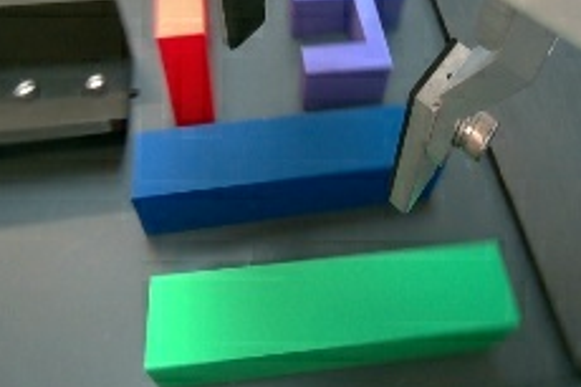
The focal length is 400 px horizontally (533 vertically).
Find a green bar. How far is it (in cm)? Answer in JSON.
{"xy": [253, 322], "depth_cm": 20.5}
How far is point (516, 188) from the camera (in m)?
0.281
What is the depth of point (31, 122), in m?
0.286
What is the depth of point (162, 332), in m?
0.200
